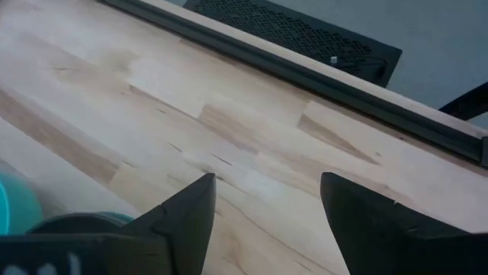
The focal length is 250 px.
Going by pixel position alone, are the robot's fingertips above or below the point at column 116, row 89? Below
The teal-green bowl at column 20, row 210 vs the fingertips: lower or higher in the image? Lower
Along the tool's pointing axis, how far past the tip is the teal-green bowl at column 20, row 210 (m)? 0.111 m
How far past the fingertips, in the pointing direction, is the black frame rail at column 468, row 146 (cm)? 14.7 cm
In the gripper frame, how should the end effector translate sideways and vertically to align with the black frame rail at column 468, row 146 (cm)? Right: 22.8 cm, down: 4.3 cm
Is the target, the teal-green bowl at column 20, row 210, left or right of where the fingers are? Left
